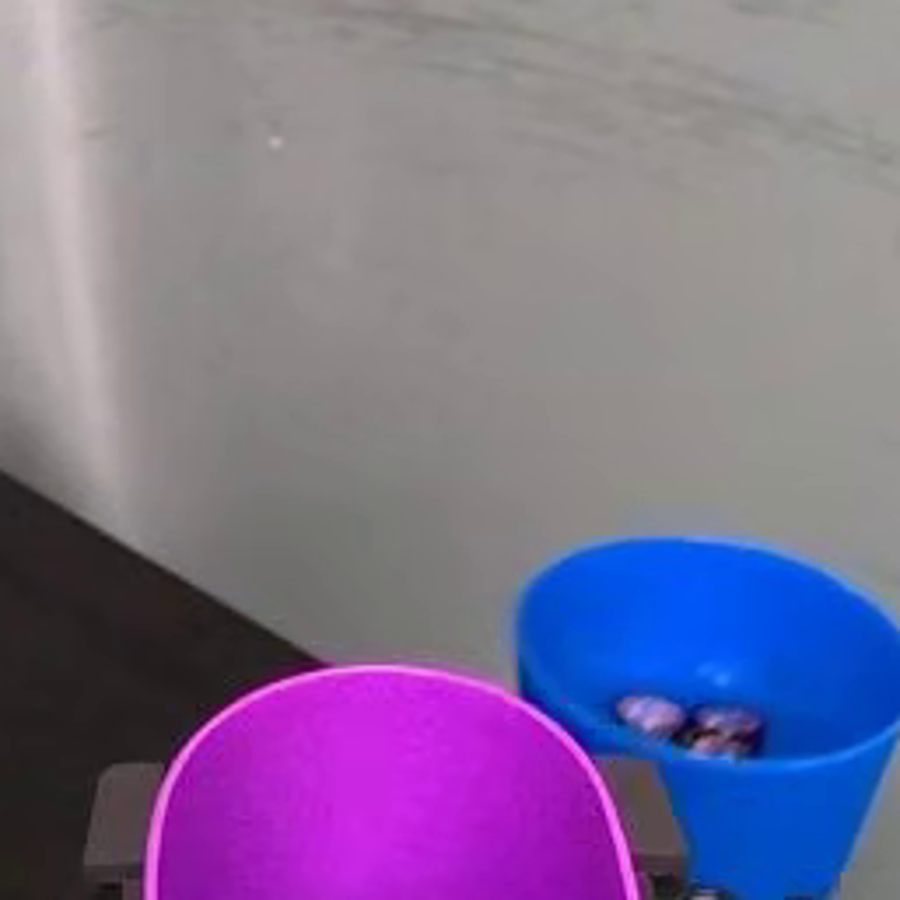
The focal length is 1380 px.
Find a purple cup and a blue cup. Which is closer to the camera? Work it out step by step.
Purple cup: pixel (393, 894), depth ≈ 16.5 cm
Blue cup: pixel (695, 621), depth ≈ 25.1 cm
Compare the depths: 16.5 < 25.1
Closer: purple cup
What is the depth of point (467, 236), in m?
0.75
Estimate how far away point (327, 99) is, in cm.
79.8
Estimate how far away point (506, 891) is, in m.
0.16
